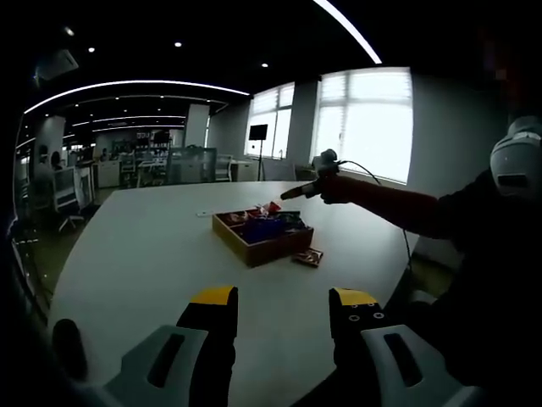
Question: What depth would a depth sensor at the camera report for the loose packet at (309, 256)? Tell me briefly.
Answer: The loose packet at (309, 256) sits 0.400 m from the camera.

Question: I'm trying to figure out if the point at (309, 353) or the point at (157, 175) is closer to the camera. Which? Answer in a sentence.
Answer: Comparing how far the point at (309, 353) and the point at (157, 175) are from the camera, the nearer is the point at (309, 353).

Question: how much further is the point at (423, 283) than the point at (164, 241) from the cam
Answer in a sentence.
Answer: How much farther the point at (423, 283) is than the point at (164, 241) from the camera: 0.919 m.

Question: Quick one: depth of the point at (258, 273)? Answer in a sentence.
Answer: The range from the camera to the point at (258, 273) is 0.330 m.

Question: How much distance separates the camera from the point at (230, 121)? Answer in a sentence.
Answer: The image puts the point at (230, 121) at a depth of 5.060 m.

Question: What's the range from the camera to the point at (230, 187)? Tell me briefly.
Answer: The point at (230, 187) sits 1.062 m from the camera.

